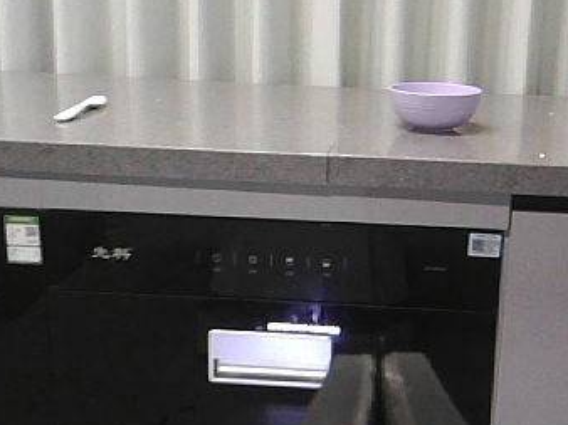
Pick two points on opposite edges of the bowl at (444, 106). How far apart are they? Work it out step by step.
Actual span ~ 11.3 cm
Opposite edges: (394, 106), (476, 106)
Span in the image = 476 - 394 = 82 px
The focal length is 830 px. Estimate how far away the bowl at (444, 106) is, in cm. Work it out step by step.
Distance from the camera = focal length * actual span / span in the image = 830 * 11.3 / 82 = 114.4 cm
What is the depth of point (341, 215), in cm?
102.6
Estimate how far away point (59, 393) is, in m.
1.120
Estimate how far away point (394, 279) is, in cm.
104.7
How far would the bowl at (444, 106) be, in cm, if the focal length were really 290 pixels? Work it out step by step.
Distance from the camera = focal length * actual span / span in the image = 290 * 11.3 / 82 = 40.0 cm
